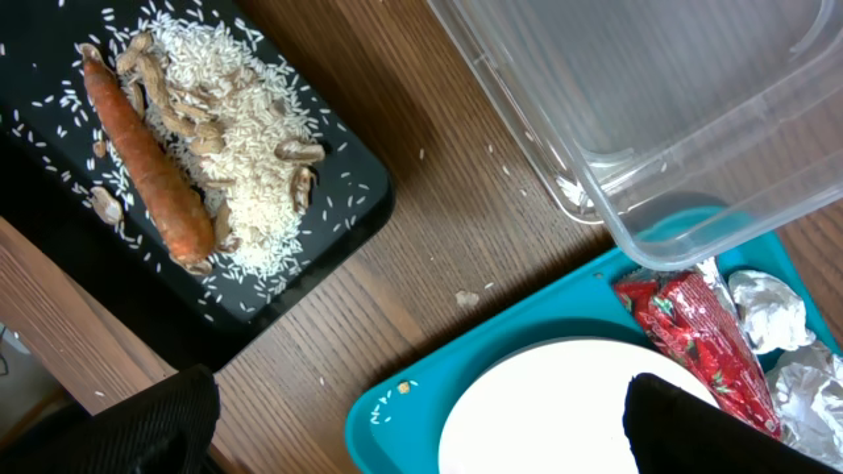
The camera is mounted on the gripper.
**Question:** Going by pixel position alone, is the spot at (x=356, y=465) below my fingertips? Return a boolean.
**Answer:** true

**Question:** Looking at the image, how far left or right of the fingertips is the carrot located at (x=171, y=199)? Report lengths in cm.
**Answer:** left: 14.3

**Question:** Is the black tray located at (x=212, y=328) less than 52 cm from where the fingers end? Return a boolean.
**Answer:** true

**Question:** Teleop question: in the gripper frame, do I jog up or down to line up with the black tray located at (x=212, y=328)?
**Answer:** down

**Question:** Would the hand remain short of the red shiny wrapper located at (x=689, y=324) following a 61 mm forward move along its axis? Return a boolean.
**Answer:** true

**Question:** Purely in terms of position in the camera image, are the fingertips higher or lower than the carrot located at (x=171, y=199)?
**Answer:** lower

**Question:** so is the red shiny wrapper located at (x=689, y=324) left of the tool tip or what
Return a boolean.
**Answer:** false

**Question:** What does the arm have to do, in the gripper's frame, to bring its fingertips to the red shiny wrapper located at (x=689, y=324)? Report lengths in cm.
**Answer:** right: 15.1, down: 7.7, forward: 12.4

